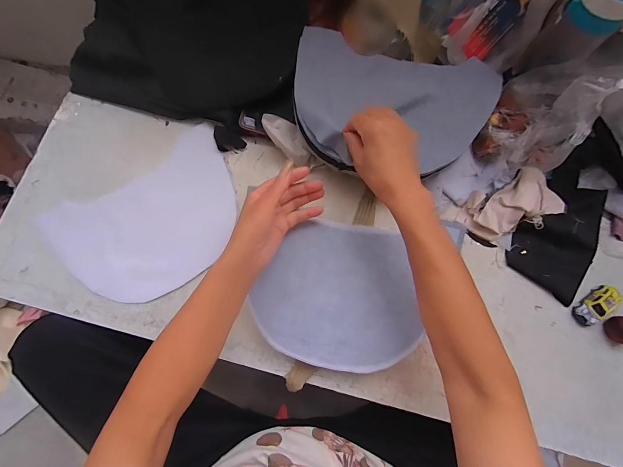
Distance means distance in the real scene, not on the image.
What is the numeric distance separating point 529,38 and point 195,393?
629 mm

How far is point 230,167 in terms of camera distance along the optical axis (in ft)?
1.554

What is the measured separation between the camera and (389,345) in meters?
0.376

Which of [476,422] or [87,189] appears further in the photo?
[87,189]

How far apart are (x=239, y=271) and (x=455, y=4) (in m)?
0.496

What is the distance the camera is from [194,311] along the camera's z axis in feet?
1.048

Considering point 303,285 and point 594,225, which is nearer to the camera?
point 303,285

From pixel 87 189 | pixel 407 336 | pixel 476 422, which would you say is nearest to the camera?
pixel 476 422

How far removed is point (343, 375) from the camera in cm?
40.3

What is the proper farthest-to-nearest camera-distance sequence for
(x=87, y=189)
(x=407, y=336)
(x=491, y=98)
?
(x=87, y=189), (x=491, y=98), (x=407, y=336)

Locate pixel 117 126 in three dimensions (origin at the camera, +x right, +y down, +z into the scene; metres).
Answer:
(-0.312, -0.172, 0.494)

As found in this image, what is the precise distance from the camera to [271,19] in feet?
1.654

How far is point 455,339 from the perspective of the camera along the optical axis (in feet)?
0.960

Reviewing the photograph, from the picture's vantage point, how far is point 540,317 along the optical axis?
1.393ft

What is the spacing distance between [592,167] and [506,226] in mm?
173

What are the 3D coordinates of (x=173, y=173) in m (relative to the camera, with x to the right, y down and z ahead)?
(-0.208, -0.090, 0.463)

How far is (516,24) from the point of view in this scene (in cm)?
47.2

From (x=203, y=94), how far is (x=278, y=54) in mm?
138

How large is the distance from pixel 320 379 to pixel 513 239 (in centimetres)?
33.8

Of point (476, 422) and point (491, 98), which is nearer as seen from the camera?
point (476, 422)

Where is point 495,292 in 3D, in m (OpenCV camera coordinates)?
(0.259, 0.084, 0.434)

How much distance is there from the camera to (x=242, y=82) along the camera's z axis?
18.88 inches

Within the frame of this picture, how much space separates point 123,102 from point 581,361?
0.772 m
